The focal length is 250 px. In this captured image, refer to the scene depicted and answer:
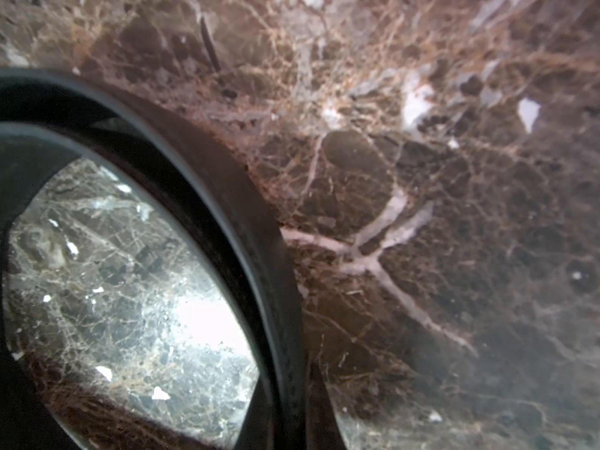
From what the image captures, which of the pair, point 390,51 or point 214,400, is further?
point 214,400

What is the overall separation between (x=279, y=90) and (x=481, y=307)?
0.296 feet

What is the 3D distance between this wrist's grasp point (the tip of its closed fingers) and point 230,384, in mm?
24

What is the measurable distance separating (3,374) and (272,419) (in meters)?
0.14

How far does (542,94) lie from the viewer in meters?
0.07

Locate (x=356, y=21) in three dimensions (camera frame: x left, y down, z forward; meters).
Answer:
(-0.016, -0.055, 0.075)

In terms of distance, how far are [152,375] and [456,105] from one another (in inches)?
5.67

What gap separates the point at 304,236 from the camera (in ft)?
0.28

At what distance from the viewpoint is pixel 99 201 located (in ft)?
0.31

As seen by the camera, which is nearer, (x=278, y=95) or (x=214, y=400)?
(x=278, y=95)

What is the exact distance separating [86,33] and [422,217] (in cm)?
12.6

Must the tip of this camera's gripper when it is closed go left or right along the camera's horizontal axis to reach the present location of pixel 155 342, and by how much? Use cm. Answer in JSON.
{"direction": "left", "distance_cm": 5.5}

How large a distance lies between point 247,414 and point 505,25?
4.69 inches

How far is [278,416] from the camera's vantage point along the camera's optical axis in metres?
0.07

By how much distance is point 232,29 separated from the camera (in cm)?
7.9

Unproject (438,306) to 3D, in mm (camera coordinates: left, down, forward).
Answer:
(-45, 25, 84)

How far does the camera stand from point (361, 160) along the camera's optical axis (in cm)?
8.1

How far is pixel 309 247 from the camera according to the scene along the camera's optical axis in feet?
0.28

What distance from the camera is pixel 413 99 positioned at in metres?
0.08

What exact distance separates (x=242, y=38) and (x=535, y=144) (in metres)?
0.09

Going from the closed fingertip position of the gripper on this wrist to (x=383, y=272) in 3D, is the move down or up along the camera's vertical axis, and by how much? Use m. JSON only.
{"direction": "up", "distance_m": 0.038}

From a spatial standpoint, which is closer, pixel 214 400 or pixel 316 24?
pixel 316 24

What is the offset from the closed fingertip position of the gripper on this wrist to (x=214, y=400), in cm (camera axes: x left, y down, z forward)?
(3.1, 1.5, 0.7)

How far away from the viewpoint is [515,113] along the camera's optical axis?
0.07m

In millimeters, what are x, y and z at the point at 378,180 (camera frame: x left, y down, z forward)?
(-24, -13, 81)
